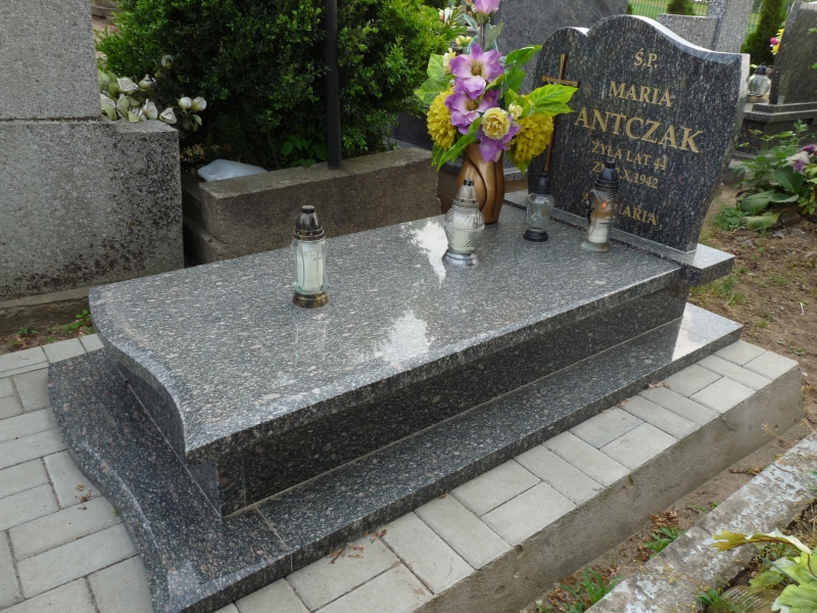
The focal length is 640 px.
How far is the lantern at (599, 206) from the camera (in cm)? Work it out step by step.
Edges: (610, 160), (595, 252)
Actual span: about 30.1 cm
Span in pixels = sqrt((610 - 595)^2 + (252 - 160)^2) = 93 px
Distance = focal length * actual span / span in pixels = 640 * 30.1 / 93 = 207.1 cm
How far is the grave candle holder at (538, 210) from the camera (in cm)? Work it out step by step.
Edges: (544, 170), (535, 242)
Actual span: about 23.5 cm
Span in pixels = sqrt((544 - 535)^2 + (242 - 170)^2) = 73 px
Distance = focal length * actual span / span in pixels = 640 * 23.5 / 73 = 206.0 cm
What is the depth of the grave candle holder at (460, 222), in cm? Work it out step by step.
Edges: (465, 178), (464, 267)
Actual span: about 26.0 cm
Span in pixels = sqrt((465 - 464)^2 + (267 - 178)^2) = 89 px
Distance = focal length * actual span / span in pixels = 640 * 26.0 / 89 = 187.0 cm
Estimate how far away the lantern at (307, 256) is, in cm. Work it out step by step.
Edges: (308, 205), (310, 308)
Actual span: about 25.4 cm
Span in pixels = sqrt((310 - 308)^2 + (308 - 205)^2) = 103 px
Distance = focal length * actual span / span in pixels = 640 * 25.4 / 103 = 157.8 cm
